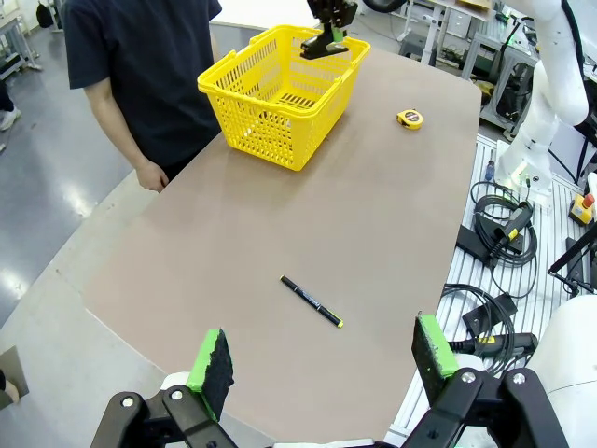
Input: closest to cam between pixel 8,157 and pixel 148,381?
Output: Pixel 148,381
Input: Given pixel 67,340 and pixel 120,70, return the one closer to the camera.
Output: Pixel 120,70
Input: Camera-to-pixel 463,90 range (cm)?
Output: Around 97 centimeters
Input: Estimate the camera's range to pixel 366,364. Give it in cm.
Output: Around 50 centimeters
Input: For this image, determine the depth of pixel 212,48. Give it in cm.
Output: Around 87 centimeters
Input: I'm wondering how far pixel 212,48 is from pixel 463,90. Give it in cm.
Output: Around 81 centimeters
